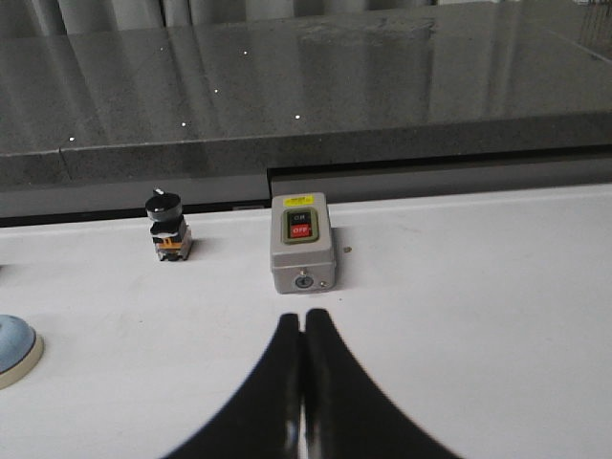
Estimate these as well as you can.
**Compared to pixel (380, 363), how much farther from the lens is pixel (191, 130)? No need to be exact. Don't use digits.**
one hundred seventy-one millimetres

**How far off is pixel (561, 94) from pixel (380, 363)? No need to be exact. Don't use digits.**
three hundred ninety millimetres

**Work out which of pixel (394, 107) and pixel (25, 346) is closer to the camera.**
pixel (25, 346)

